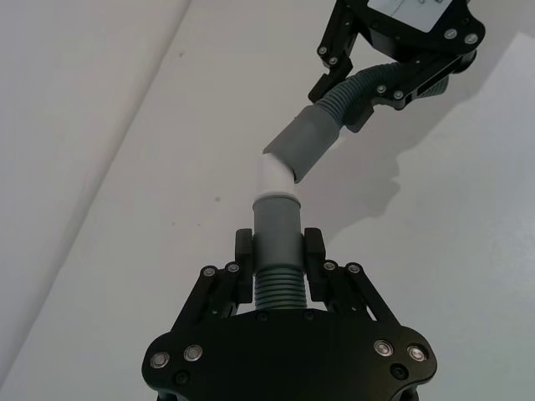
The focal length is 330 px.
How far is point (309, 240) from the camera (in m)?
0.146
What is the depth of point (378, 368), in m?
0.087
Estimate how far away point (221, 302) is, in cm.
12.0
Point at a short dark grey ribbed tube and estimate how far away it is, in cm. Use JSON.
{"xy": [279, 281], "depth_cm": 13.8}
